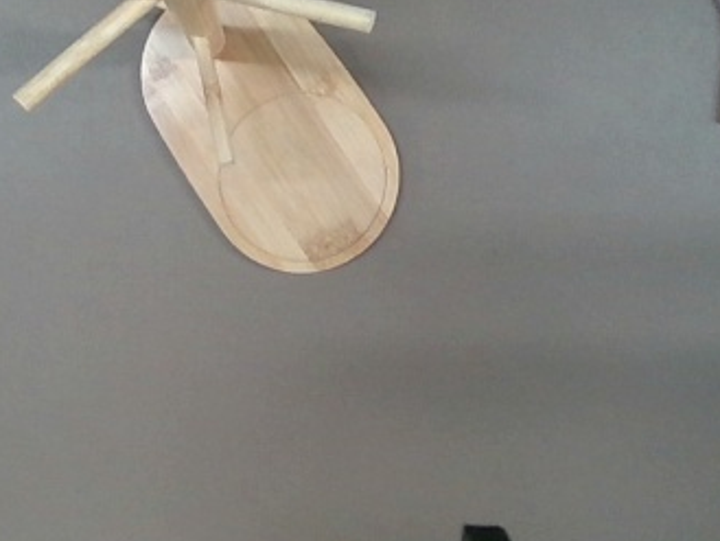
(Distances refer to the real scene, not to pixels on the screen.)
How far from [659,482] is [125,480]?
407mm

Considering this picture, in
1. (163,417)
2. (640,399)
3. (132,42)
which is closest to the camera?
(132,42)

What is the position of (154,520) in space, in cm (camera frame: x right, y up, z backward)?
(-15.7, -19.0, -63.4)

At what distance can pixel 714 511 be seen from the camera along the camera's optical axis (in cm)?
68.8

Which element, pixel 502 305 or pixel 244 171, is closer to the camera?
pixel 244 171

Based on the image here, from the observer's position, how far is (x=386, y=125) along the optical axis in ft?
2.02

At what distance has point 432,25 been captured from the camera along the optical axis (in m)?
0.61

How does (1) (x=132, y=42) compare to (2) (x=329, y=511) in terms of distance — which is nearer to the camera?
(1) (x=132, y=42)

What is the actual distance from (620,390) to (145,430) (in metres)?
0.36

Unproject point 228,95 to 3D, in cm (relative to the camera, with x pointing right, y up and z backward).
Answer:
(-9.3, 12.4, -59.1)

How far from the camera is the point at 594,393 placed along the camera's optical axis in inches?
26.12

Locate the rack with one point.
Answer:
[224, 51]

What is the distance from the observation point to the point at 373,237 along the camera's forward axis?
61.7 cm

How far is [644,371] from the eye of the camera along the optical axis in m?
0.67

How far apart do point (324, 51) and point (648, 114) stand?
241 millimetres

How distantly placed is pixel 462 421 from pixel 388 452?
0.199 ft

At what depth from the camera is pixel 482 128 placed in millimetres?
625

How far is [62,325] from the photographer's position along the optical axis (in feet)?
1.99
